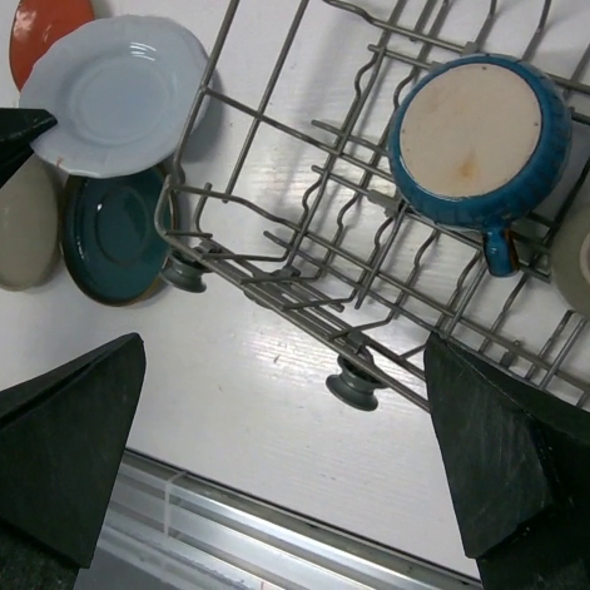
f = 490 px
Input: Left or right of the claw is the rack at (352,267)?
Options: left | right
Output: right
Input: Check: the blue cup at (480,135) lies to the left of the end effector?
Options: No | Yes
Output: No
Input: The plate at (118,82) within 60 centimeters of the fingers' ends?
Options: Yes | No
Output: Yes
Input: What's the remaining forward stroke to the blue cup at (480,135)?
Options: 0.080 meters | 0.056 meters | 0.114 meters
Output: 0.114 meters
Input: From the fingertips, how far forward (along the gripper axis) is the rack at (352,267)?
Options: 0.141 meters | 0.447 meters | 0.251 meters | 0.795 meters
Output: 0.141 meters
